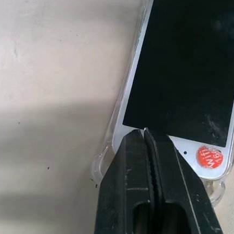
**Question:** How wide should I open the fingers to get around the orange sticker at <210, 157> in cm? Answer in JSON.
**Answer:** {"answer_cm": 1.1}

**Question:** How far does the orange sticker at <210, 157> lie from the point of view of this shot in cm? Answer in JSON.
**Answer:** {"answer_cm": 9.5}

